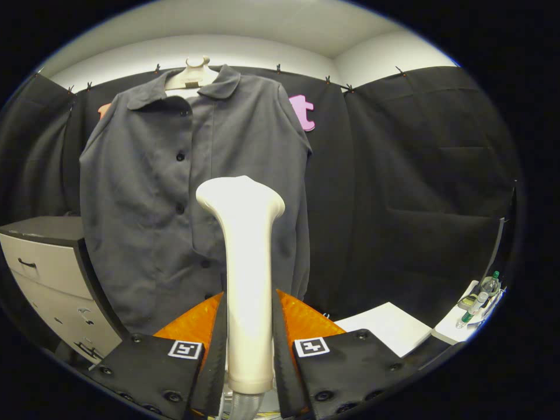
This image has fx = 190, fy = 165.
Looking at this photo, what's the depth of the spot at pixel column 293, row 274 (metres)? 0.356 metres.
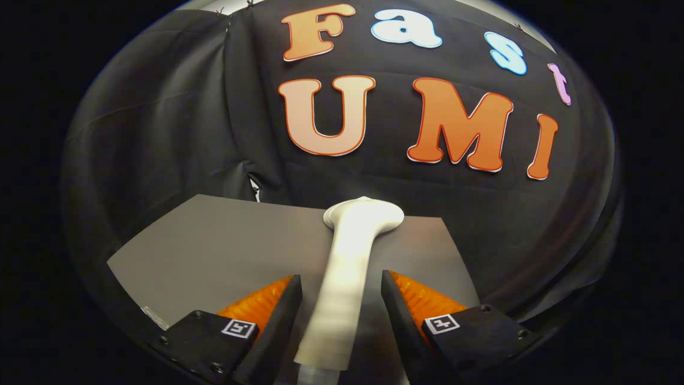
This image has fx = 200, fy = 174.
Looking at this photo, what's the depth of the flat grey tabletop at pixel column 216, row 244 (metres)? 0.202 metres.
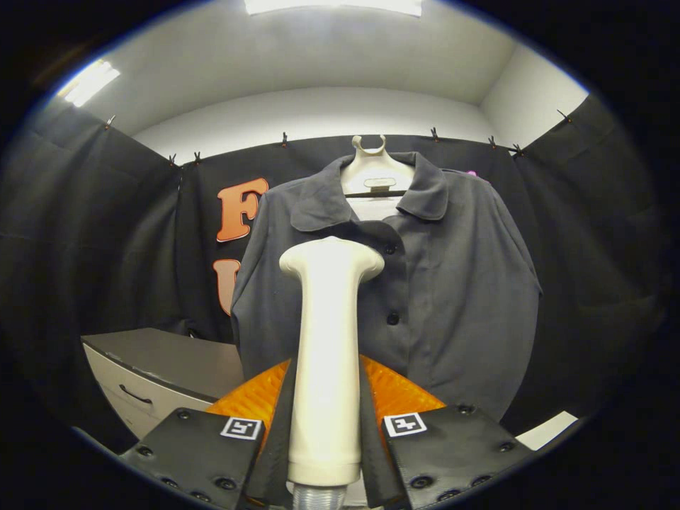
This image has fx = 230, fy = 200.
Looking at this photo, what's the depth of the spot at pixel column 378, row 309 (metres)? 0.279 metres.
